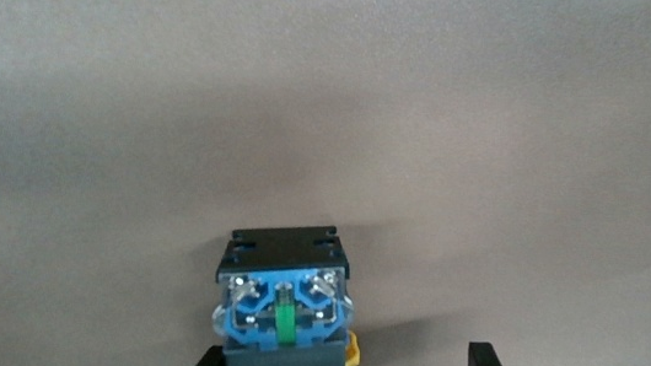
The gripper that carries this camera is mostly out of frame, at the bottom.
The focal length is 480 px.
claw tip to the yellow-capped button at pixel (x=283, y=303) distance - 50 millimeters
